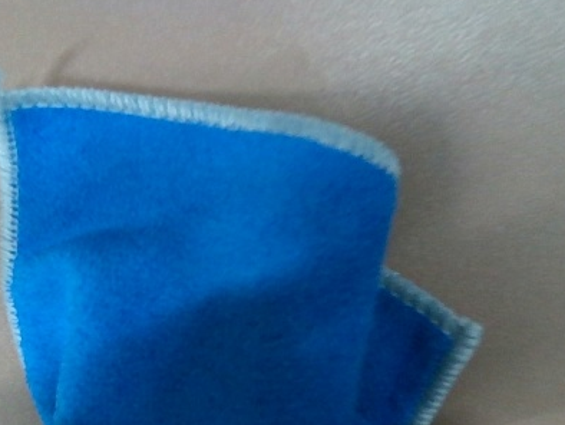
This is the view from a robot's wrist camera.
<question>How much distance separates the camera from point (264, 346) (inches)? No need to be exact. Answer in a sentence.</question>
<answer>Measured from the camera, point (264, 346) is 5 in away.</answer>
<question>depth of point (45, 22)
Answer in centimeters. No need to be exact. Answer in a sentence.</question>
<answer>Looking through the camera, point (45, 22) is about 15 cm away.</answer>
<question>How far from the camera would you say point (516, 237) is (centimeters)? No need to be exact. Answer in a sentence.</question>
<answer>From the viewpoint of this photo, point (516, 237) is 15 cm away.</answer>
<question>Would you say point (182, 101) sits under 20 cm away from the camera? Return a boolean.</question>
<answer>True</answer>
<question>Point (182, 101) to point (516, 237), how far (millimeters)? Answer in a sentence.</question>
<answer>A straight line from point (182, 101) to point (516, 237) would be 95 mm long.</answer>
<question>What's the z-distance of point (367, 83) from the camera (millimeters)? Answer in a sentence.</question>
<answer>From the viewpoint of this photo, point (367, 83) is 146 mm away.</answer>
